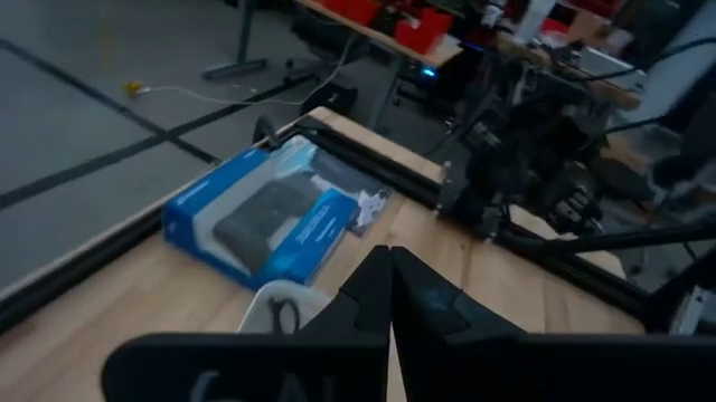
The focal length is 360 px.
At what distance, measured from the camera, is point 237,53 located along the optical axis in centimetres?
311.9

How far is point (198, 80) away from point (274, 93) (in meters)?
0.552

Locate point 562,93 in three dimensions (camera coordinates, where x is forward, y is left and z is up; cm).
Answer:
(43.5, -24.4, 13.5)

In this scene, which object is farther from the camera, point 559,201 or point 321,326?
point 559,201

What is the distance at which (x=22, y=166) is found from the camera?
1.565m

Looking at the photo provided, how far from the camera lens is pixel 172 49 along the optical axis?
282.7cm

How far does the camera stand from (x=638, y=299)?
66.2 centimetres

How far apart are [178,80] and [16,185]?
1296mm

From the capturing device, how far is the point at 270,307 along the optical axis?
1.133 feet

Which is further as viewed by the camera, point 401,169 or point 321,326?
point 401,169

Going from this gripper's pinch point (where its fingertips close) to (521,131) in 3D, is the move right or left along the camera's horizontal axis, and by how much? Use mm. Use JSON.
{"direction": "right", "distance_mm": 180}

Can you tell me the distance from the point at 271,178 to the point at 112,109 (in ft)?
6.788

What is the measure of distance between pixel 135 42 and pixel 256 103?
1.052 metres

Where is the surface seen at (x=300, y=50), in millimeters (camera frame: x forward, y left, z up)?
(3716, 622, 1583)

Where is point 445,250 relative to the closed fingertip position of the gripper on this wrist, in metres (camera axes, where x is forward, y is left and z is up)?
(0.509, -0.135, -0.060)

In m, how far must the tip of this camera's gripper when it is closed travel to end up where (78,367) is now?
0.354

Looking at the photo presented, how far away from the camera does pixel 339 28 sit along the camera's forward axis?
2.903m

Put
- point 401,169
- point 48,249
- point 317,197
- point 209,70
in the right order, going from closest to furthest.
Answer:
point 317,197
point 401,169
point 48,249
point 209,70

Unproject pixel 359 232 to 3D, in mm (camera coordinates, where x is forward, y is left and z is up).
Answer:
(573, 2, -45)

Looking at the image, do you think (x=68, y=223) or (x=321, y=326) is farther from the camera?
(x=68, y=223)

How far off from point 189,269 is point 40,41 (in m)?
2.867

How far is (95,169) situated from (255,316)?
1.799 m

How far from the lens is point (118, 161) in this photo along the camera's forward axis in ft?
5.827

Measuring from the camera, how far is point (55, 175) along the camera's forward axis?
1.586 metres

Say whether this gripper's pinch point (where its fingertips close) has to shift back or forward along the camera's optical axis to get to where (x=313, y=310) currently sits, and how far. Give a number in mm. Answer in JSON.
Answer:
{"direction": "forward", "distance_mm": 238}

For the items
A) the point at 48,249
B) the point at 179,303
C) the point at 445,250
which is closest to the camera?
the point at 179,303

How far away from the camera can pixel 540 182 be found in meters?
0.432
